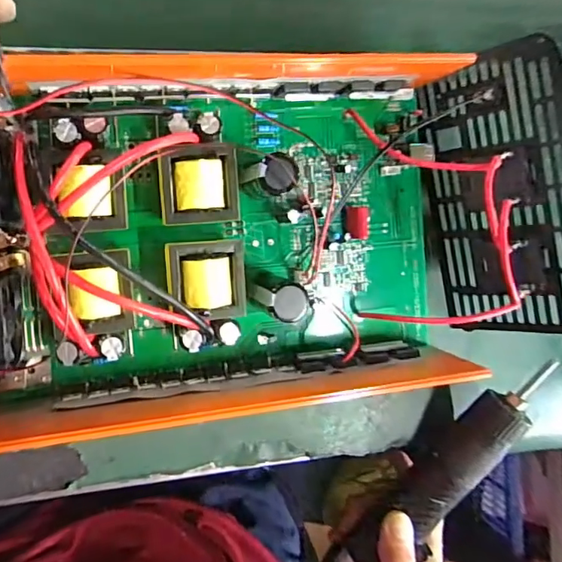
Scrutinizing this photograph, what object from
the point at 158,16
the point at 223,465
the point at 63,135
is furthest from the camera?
the point at 158,16

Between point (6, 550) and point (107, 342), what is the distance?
0.811 ft

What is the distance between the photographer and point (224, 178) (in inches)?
10.71

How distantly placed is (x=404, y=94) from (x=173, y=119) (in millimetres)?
162

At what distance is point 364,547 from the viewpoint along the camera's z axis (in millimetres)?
385

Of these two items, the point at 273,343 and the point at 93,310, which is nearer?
the point at 93,310

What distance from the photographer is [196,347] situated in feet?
0.920

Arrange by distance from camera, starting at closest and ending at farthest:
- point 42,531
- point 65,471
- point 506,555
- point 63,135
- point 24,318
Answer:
point 63,135
point 24,318
point 65,471
point 42,531
point 506,555

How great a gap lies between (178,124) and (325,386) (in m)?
0.180

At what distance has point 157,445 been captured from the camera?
31.7 cm

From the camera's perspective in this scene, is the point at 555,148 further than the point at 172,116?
Yes

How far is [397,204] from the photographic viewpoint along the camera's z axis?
1.115ft

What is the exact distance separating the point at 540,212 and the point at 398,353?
0.126 m

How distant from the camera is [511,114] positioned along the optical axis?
31.7 cm

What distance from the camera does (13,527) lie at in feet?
1.259

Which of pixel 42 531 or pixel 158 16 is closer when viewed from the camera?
pixel 42 531

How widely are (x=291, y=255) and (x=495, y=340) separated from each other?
17.9cm

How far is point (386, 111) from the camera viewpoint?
0.325 m

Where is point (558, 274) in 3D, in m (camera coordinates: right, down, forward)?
(0.170, -0.007, 0.329)

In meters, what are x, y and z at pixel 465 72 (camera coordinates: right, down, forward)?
(0.120, -0.141, 0.325)

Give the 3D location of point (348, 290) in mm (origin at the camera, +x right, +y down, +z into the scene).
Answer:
(42, 4, 336)

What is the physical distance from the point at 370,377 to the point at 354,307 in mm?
51

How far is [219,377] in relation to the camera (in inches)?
11.69
